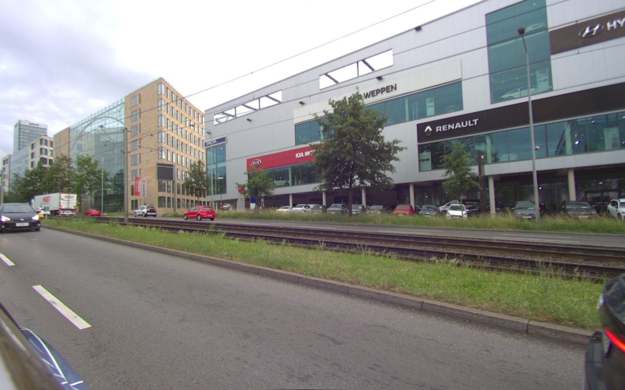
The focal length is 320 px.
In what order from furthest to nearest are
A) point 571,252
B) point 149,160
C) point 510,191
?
point 149,160
point 510,191
point 571,252

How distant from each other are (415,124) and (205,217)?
2399 cm

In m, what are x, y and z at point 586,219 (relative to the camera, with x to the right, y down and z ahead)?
(15.80, 1.44, 18.41)

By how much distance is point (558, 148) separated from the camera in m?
27.6

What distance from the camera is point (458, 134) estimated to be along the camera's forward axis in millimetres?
32534

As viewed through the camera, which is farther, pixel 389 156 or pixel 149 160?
pixel 149 160

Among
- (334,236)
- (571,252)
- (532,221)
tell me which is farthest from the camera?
(532,221)

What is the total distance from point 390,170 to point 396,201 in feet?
71.1

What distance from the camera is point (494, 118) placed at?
30615 millimetres

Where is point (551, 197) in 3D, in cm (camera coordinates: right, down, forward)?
(2645, 41, 3525)

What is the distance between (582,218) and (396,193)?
3257cm

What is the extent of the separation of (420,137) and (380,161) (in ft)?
34.9

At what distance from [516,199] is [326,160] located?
2493cm

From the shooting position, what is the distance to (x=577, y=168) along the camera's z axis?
32.8 meters

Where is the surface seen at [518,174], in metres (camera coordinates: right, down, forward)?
(23.56, -2.10, 36.26)

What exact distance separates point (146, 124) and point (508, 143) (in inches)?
2781

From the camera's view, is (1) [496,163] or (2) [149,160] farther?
(2) [149,160]

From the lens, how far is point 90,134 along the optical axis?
2566cm

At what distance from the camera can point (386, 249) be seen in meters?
10.1

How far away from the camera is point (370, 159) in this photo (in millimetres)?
27145

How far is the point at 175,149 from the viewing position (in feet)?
250

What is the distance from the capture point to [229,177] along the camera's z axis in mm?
55742

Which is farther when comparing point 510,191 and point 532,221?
point 510,191
